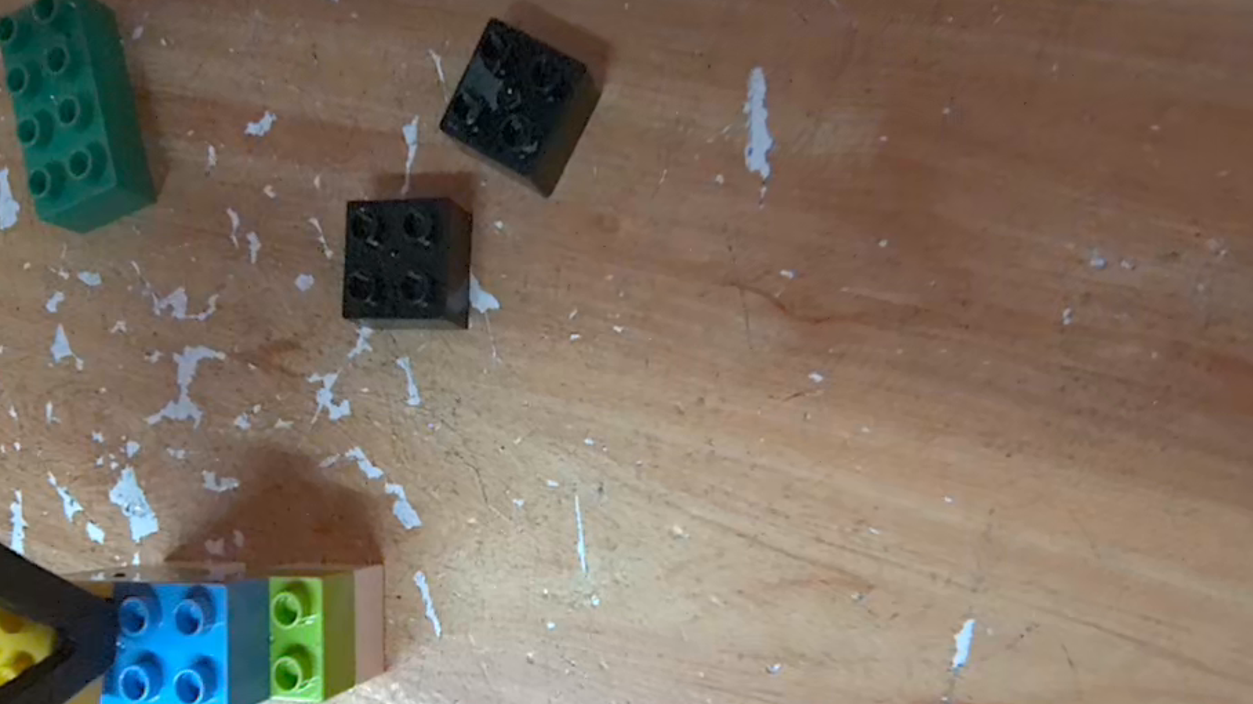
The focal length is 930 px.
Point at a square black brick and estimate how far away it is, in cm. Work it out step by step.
Pixel: (405, 239)
Endpoints: (346, 260), (470, 263)
Size in pixels = sqrt((470 - 346)**2 + (263 - 260)**2) = 124 px
Actual size ~ 3.6 cm
Distance from the camera = focal length * actual size / size in pixels = 930 * 3.6 / 124 = 27.0 cm
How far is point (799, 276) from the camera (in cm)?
25.2
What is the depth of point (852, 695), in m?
0.248
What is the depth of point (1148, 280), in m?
0.229
